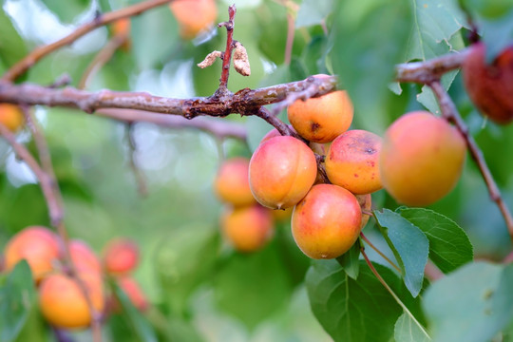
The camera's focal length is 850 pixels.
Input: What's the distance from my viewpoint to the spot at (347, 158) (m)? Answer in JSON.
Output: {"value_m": 0.501}
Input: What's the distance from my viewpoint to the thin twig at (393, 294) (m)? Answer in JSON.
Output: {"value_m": 0.543}
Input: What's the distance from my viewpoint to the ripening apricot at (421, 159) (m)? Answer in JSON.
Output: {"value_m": 0.417}
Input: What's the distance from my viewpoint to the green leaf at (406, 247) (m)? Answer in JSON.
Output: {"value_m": 0.491}
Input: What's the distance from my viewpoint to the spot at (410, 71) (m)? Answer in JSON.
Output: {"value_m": 0.435}
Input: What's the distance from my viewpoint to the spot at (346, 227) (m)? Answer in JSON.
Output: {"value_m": 0.496}
